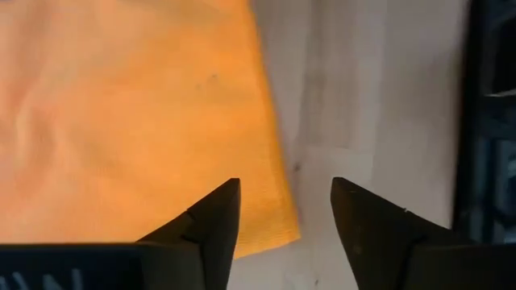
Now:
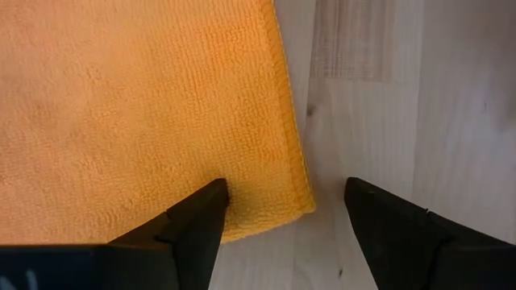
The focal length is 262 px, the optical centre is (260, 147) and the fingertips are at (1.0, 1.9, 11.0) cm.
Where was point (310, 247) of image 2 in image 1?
[295, 264]
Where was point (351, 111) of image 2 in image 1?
[327, 169]
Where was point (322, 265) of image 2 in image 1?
[304, 277]
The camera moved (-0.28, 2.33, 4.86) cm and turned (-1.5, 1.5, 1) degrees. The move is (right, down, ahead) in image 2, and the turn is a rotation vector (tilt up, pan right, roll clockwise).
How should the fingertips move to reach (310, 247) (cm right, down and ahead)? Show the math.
Match in image 1: (295, 264)
Lens distortion: small
With the camera's turn undone = (295, 264) rotated by (1.5, -1.5, -1) degrees = (290, 255)
Shift in x = 290 - 310 = -20 px
Pixels from centre = 290 - 260 = 30 px
Depth = (focal length * move right - pixels from centre * move ahead) / shift = (262 * (-0.28) - 30 * 4.86) / (-20) = (-73.36 - 145.8) / (-20) = -219.16 / (-20) = 11.0 cm
Right of the camera = (x - centre x) * depth / focal length = (310 - 260) * 11.0 / 262 = 2.1 cm
Down from the camera = (y - centre y) * depth / focal length = (247 - 147) * 11.0 / 262 = 4.2 cm
From the fingertips = (right, down, depth) - fingertips = (2.1, 4.2, 11.0) - (1.0, 1.9, 11.0) = (1.1, 2.3, 0.0) cm
Between the fingers? no
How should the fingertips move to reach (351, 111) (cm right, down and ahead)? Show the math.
Match in image 1: (327, 169)
Lens distortion: small
With the camera's turn undone = (327, 169) rotated by (1.5, -1.5, -1) degrees = (320, 161)
Shift in y = 161 - 111 = 50 px
Pixels from centre = 161 - 147 = 14 px
Depth = (focal length * move down - pixels from centre * move ahead) / shift = (262 * 2.33 - 14 * 4.86) / 50 = (610.46 - 68.04) / 50 = 542.42 / 50 = 10.8 cm
Right of the camera = (x - centre x) * depth / focal length = (351 - 260) * 10.8 / 262 = 3.8 cm
Down from the camera = (y - centre y) * depth / focal length = (111 - 147) * 10.8 / 262 = -1.5 cm
From the fingertips = (right, down, depth) - fingertips = (3.8, -1.5, 10.8) - (1.0, 1.9, 11.0) = (2.8, -3.4, -0.2) cm
Between the fingers? no
